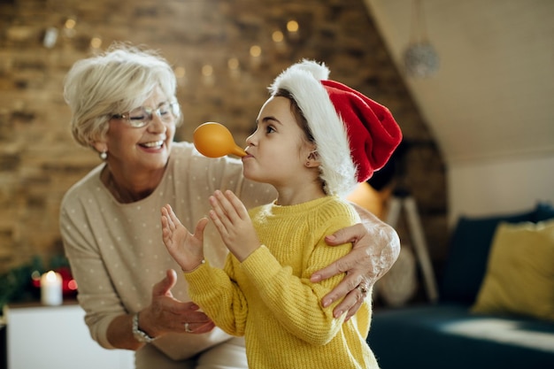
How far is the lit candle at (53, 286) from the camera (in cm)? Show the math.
Opposite edges: (51, 270), (51, 305)
Real size ≈ 18.5 cm
Size in pixels = 305 - 270 = 35 px
Focal length ≈ 660 px
Depth = focal length × real size / size in pixels = 660 × 18.5 / 35 = 348.9 cm
